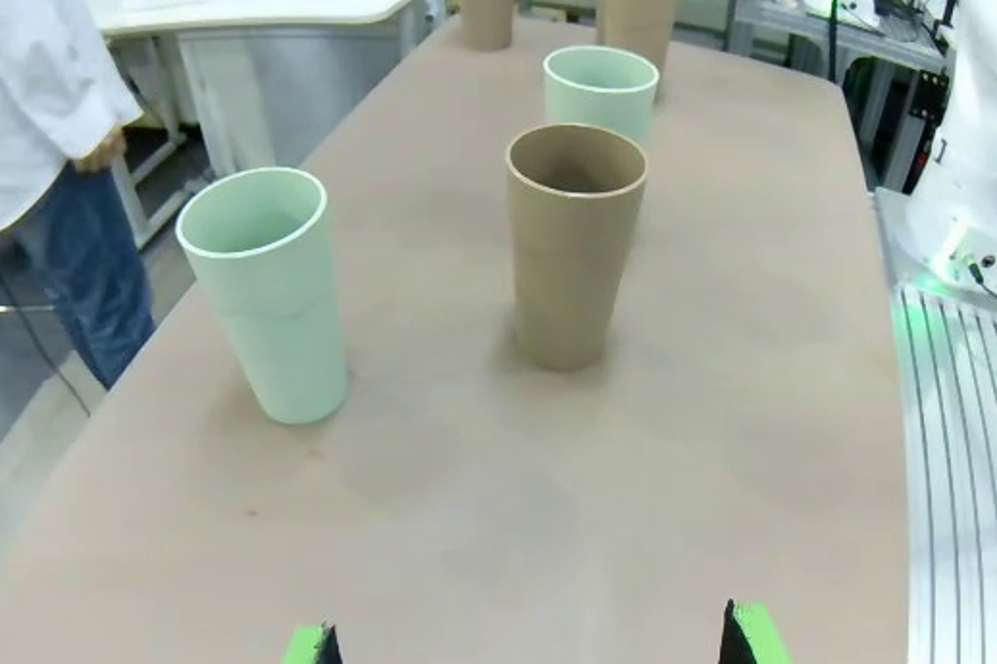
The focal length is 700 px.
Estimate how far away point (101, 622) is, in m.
0.393
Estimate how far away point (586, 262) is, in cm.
41.9
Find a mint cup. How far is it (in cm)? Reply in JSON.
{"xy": [272, 295], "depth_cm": 38.1}
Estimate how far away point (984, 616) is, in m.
0.501
